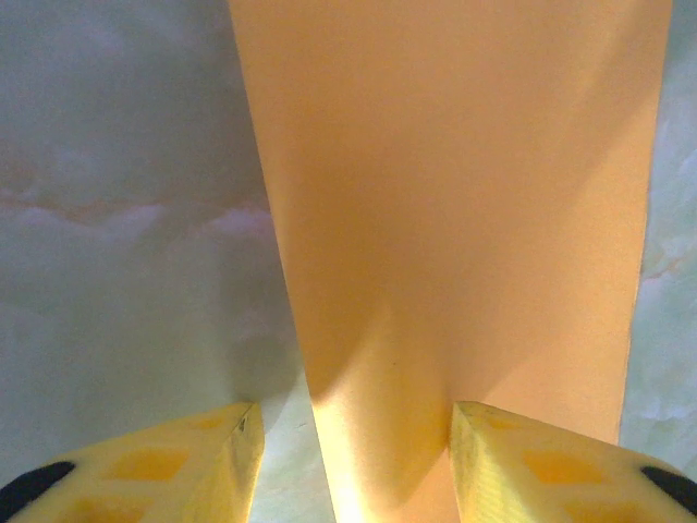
- In this image, which is closer: the spot at (353, 357) or the spot at (562, 409)?
- The spot at (353, 357).
- i need the depth for the paper located at (457, 217)
- 9.2 cm.
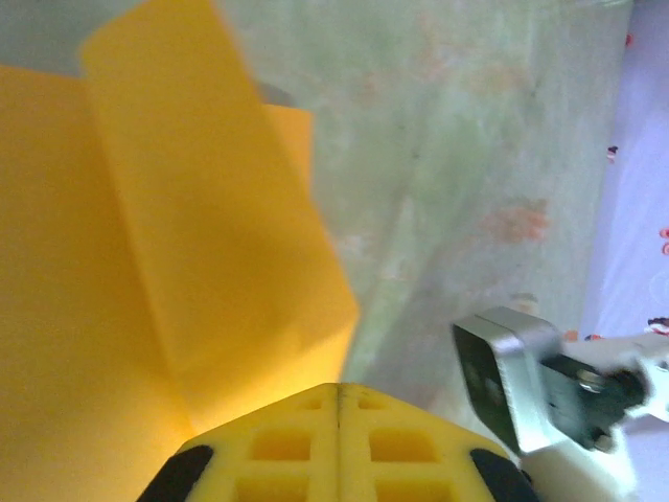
- In this image, which is closer: the spot at (581, 115) or the orange layers located at (157, 263)?
- The orange layers located at (157, 263).
- i need the depth for the spot at (28, 424)
- 8.2 cm.
